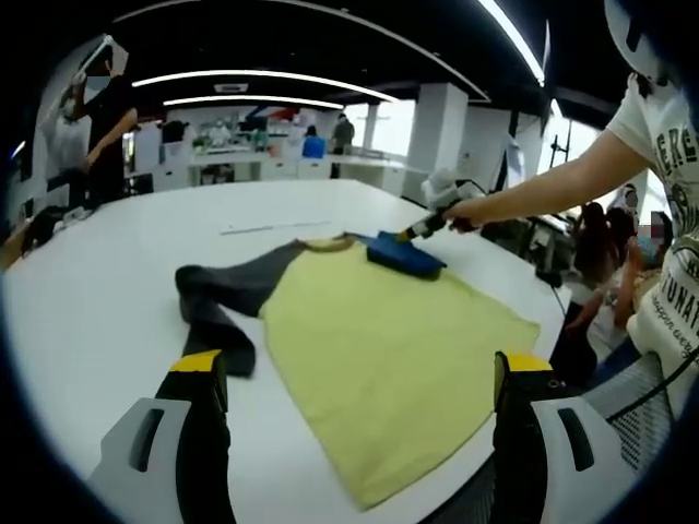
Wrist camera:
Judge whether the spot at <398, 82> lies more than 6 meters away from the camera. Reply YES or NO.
NO
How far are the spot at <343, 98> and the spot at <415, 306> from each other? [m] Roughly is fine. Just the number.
6.9
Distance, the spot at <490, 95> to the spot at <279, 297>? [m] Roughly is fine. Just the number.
5.5
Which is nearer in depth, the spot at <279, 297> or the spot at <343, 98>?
spot at <279, 297>
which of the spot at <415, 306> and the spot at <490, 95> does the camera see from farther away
spot at <490, 95>
